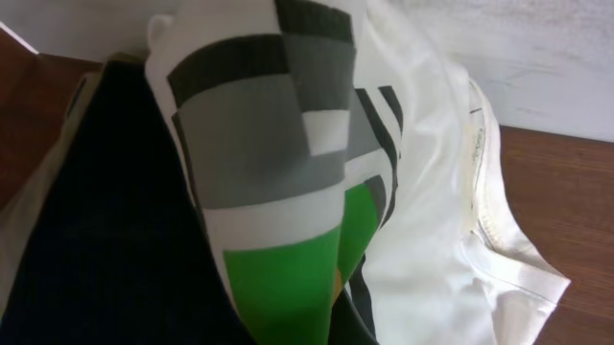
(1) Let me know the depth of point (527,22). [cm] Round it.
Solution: 19
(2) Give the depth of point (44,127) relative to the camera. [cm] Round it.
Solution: 32
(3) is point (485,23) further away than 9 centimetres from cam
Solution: Yes.
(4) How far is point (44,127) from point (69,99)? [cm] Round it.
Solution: 4
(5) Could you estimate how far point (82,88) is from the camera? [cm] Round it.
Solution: 28
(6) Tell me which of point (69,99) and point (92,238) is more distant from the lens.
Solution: point (69,99)
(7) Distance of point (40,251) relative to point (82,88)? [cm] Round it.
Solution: 15
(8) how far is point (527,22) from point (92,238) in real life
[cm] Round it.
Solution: 32
